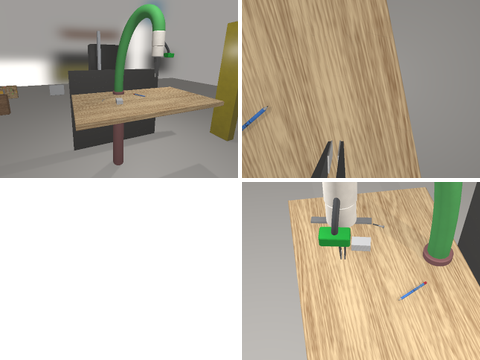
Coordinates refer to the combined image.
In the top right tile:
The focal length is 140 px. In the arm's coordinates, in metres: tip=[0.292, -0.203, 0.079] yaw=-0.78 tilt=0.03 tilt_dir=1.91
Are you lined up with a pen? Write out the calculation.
Pen: pixel (247, 123)
Where the gripper would land: (345, 104)
Error right in the image: about -0.188 m
Error up in the image: about -0.037 m
Image right, in the arm's axes = (cos(yaw), sin(yaw)) = (cos(-0.78), sin(-0.78)) = (0.711, -0.703)
Image up, in the arm's axes = (-sin(yaw), cos(yaw)) = (0.703, 0.711)
Move = error right * image right + error up * image up = -0.188 * (0.711, -0.703) + (-0.037) * (0.703, 0.711) = (-0.160, 0.106) m
Target = tip + move = (0.292, -0.203) + (-0.160, 0.106) = (0.132, -0.097) m
Length of the move = sqrt((-0.160)^2 + 0.106^2) = 0.192 m
Lined up (within 0.02 m)? 0.192 >= 0.02, so no
